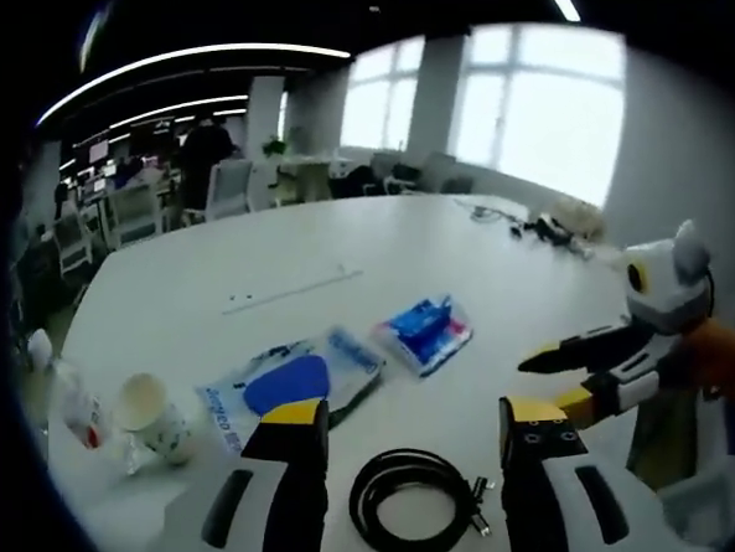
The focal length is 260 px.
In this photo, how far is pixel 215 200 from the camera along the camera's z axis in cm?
164.9

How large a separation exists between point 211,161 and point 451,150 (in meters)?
2.448

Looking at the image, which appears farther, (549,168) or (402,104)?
(402,104)

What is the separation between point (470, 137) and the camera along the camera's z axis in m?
2.325

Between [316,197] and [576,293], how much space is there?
10.423ft

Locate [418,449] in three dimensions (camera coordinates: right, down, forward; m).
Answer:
(0.046, 0.175, 0.221)

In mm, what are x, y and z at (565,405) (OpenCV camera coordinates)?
(133, 89, 126)

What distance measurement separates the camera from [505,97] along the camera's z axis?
186.2cm

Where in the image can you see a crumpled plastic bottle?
(76, 406)

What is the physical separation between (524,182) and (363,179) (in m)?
1.565

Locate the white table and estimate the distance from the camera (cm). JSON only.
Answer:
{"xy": [355, 238], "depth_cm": 71.1}

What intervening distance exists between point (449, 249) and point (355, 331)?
0.414 meters

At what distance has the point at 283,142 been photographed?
309.9 cm

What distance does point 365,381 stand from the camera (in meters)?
0.282

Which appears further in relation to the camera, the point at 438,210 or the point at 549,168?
the point at 549,168

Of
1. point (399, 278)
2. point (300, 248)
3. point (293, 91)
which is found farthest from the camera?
point (293, 91)

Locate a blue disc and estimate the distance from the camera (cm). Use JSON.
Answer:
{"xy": [293, 387], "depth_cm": 27.1}

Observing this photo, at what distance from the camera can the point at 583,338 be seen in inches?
6.89

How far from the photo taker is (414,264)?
1.949 ft

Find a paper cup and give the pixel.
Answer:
[150, 412]

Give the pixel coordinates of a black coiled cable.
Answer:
(410, 499)

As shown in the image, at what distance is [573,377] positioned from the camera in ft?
0.944
